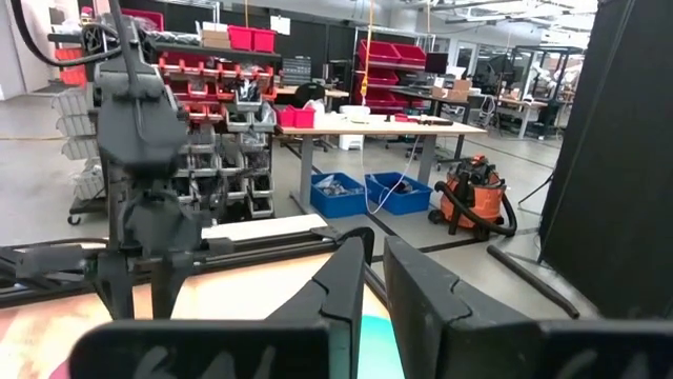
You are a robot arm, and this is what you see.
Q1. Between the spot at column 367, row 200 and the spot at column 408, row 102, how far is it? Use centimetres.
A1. 210

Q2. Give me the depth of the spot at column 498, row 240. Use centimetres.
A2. 266

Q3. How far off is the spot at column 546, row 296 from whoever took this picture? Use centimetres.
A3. 204

